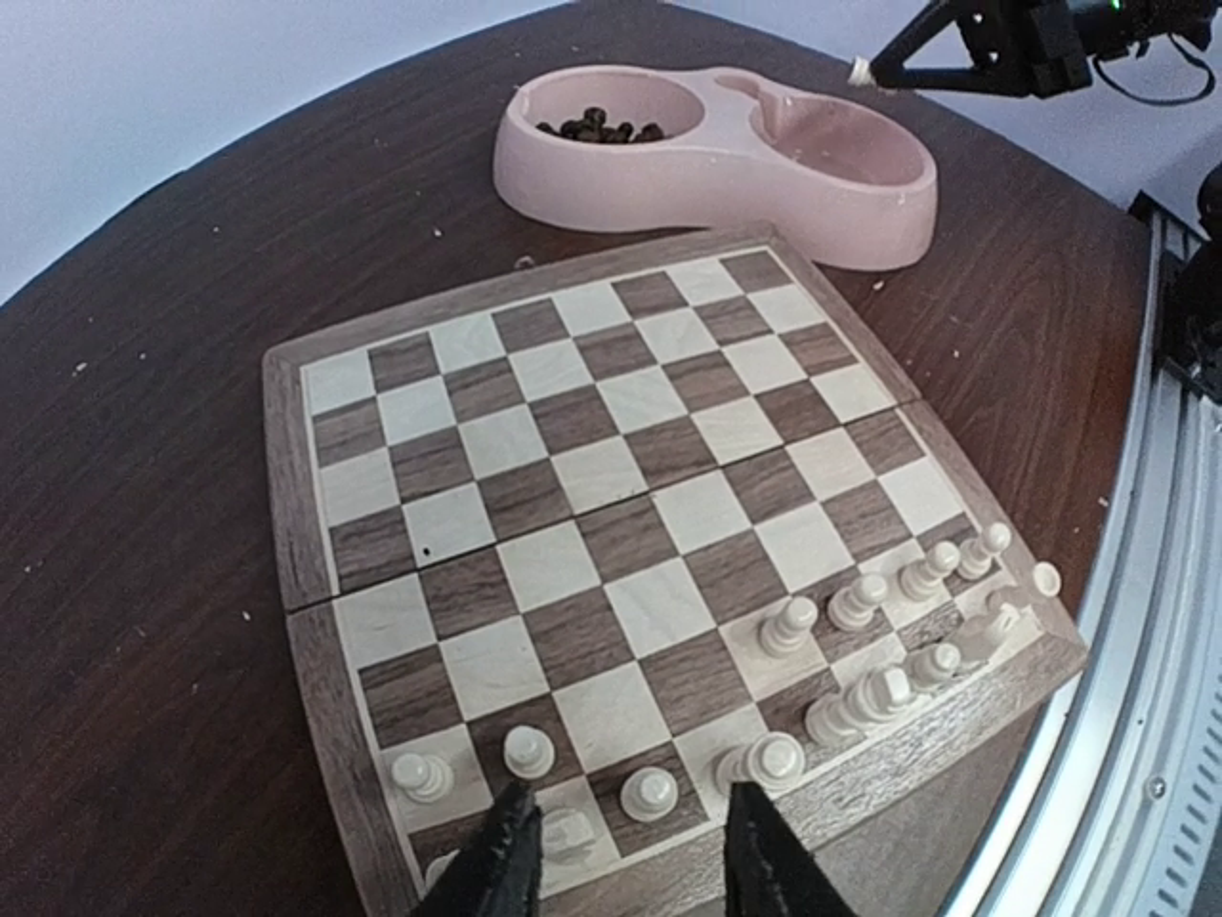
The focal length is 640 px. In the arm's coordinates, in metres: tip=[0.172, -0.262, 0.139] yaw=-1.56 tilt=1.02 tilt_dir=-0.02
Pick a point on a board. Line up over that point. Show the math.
Board: pixel (558, 478)
Spot straight below the gripper: (618, 835)
Error right in the image ≈ -0.025 m
Error up in the image ≈ 0.130 m
Image right, in the arm's axes = (cos(yaw), sin(yaw)) = (cos(-1.56), sin(-1.56)) = (0.011, -1.000)
Image up, in the arm's axes = (-sin(yaw), cos(yaw)) = (1.000, 0.011)
Move = error right × image right + error up × image up = -0.025 × (0.011, -1.000) + 0.130 × (1.000, 0.011) = (0.130, 0.026) m
New position = tip + move = (0.172, -0.262) + (0.130, 0.026) = (0.302, -0.236) m
Distance to move = √(0.130² + 0.026²) = 0.133 m
Lined up before the move (within 0.02 m)? 0.133 ≥ 0.02, so no
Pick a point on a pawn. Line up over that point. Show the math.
Pawn: pixel (923, 574)
Spot straight below the gripper: (618, 835)
Error right in the image ≈ 0.112 m
Error up in the image ≈ 0.087 m
Image right, in the arm's axes = (cos(yaw), sin(yaw)) = (cos(-1.56), sin(-1.56)) = (0.011, -1.000)
Image up, in the arm's axes = (-sin(yaw), cos(yaw)) = (1.000, 0.011)
Move = error right × image right + error up × image up = 0.112 × (0.011, -1.000) + 0.087 × (1.000, 0.011) = (0.088, -0.111) m
New position = tip + move = (0.172, -0.262) + (0.088, -0.111) = (0.260, -0.373) m
Distance to move = √(0.088² + (-0.111)²) = 0.142 m
Lined up before the move (within 0.02 m)? 0.142 ≥ 0.02, so no
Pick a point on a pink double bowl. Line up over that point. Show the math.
Pink double bowl: pixel (722, 134)
Spot straight below the gripper: (618, 835)
Error right in the image ≈ 0.057 m
Error up in the image ≈ 0.365 m
Image right, in the arm's axes = (cos(yaw), sin(yaw)) = (cos(-1.56), sin(-1.56)) = (0.011, -1.000)
Image up, in the arm's axes = (-sin(yaw), cos(yaw)) = (1.000, 0.011)
Move = error right × image right + error up × image up = 0.057 × (0.011, -1.000) + 0.365 × (1.000, 0.011) = (0.366, -0.053) m
New position = tip + move = (0.172, -0.262) + (0.366, -0.053) = (0.538, -0.315) m
Distance to move = √(0.366² + (-0.053)²) = 0.370 m
Lined up before the move (within 0.02 m)? 0.370 ≥ 0.02, so no
